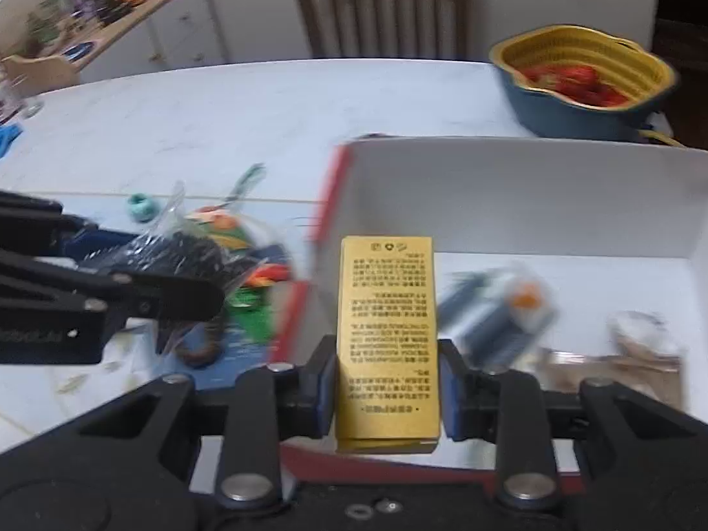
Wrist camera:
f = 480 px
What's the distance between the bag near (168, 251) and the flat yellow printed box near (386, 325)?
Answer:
4.1 in
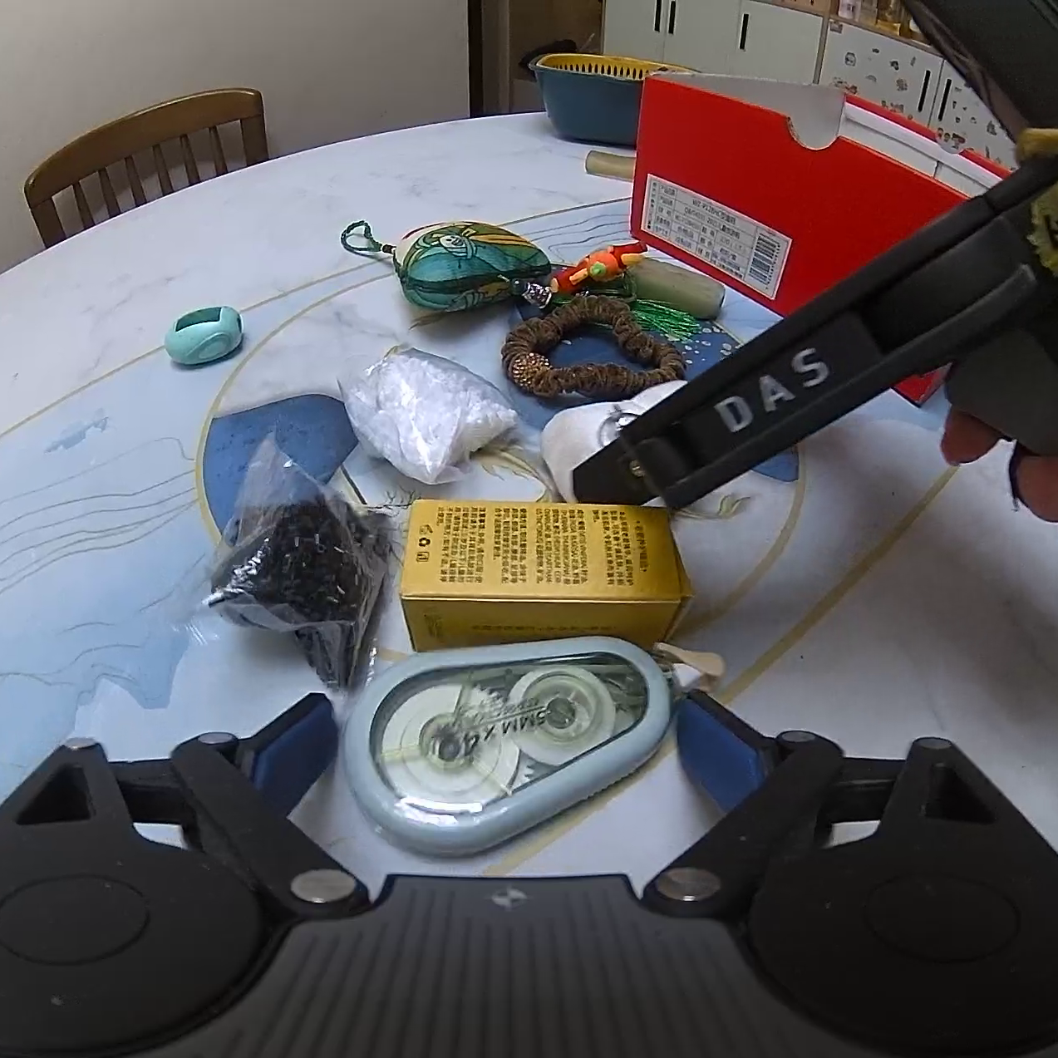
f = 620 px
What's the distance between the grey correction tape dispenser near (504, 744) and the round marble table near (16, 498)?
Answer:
9.5 in
